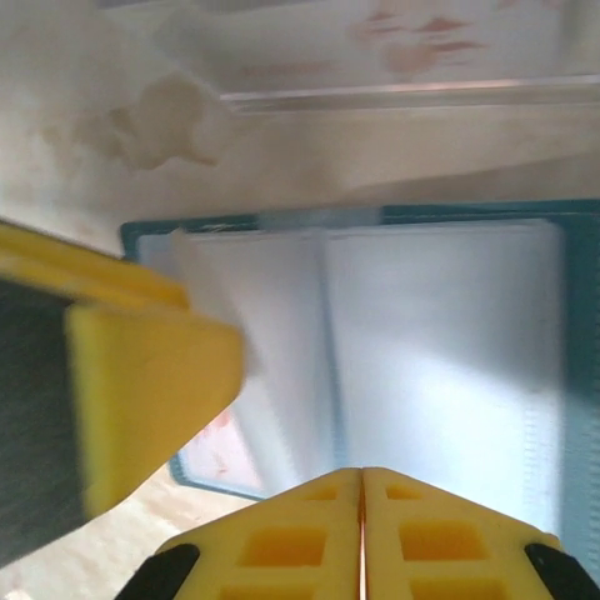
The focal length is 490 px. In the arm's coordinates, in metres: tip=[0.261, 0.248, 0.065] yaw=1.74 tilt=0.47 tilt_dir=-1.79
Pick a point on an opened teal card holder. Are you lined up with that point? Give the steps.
Opened teal card holder: pixel (460, 363)
Going straight down, the gripper lands at: (427, 402)
Gap right in the image: about 0.008 m
Gap up in the image: about 0.013 m
Image right, in the arm's axes = (cos(yaw), sin(yaw)) = (cos(1.74), sin(1.74)) = (-0.168, 0.986)
Image up, in the arm's axes = (-sin(yaw), cos(yaw)) = (-0.986, -0.168)
Move = gap right * image right + gap up * image up = 0.008 * (-0.168, 0.986) + 0.013 * (-0.986, -0.168) = (-0.014, 0.006) m
New position = tip + move = (0.261, 0.248) + (-0.014, 0.006) = (0.247, 0.254) m
Length of the move = sqrt((-0.014)^2 + 0.006^2) = 0.015 m
Lined up (within 0.02 m)? 0.015 < 0.02, so yes
